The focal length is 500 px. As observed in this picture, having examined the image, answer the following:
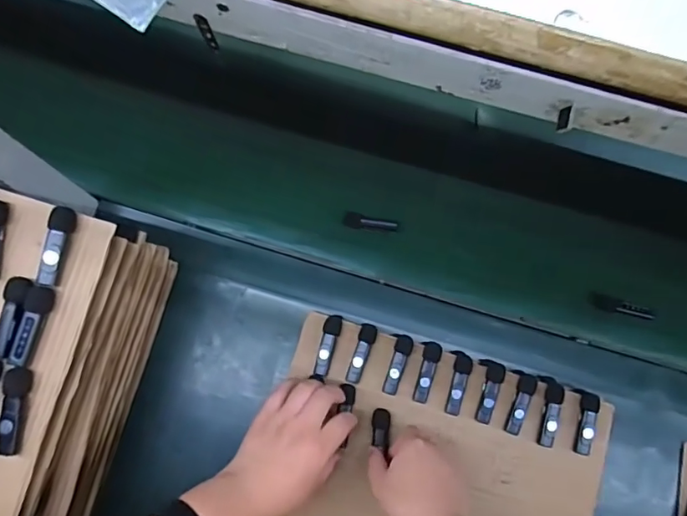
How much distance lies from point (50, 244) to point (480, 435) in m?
0.450

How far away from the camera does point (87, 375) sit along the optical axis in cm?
45.6

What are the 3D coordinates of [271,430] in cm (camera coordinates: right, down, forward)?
(-6.7, 16.0, 46.9)

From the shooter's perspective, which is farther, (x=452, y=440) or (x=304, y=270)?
(x=304, y=270)

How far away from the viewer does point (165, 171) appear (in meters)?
0.706

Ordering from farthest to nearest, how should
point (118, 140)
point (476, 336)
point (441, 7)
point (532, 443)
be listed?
1. point (118, 140)
2. point (476, 336)
3. point (532, 443)
4. point (441, 7)

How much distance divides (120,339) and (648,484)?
57.9 cm

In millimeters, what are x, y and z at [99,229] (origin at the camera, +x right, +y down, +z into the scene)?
(-204, -24, 427)

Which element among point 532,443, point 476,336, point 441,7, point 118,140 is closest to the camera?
point 441,7

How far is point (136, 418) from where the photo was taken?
0.571 m

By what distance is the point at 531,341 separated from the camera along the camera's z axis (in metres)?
0.603

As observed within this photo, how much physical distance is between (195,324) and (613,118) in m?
0.506

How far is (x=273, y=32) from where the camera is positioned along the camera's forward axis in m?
0.205

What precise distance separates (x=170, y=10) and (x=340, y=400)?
1.294 feet

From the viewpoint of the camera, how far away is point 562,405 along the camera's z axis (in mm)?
536

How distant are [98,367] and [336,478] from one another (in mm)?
264

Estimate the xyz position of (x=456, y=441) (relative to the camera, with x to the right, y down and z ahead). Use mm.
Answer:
(121, 195, 534)

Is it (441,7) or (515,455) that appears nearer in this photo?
(441,7)

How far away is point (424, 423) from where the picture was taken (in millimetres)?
534

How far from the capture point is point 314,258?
63.8 cm

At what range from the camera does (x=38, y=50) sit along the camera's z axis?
22.03 inches

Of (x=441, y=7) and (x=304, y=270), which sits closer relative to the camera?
(x=441, y=7)

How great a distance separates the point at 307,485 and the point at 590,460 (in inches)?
12.17
